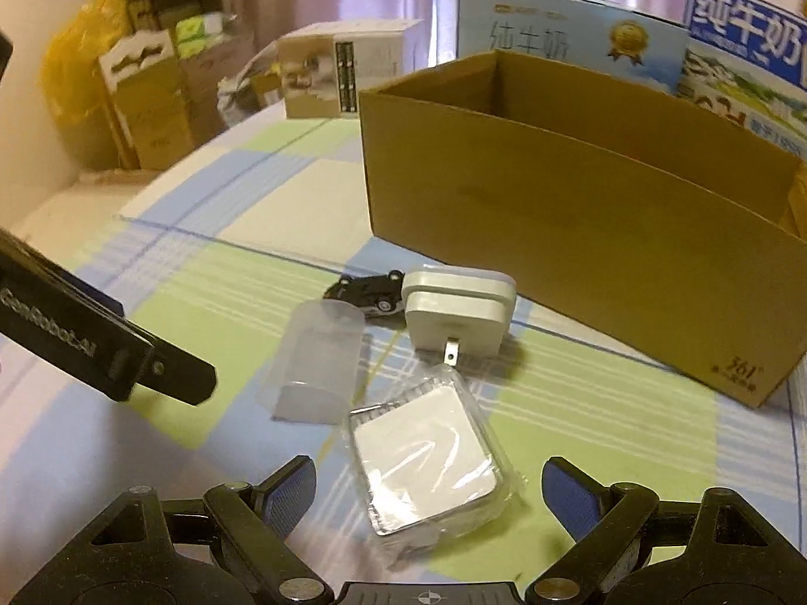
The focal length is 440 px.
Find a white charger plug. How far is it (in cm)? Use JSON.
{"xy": [457, 310], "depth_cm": 22.9}
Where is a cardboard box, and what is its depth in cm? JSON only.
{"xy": [634, 212], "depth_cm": 21.2}
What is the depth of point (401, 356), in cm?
27.7
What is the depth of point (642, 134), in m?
0.35
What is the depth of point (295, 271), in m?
0.33
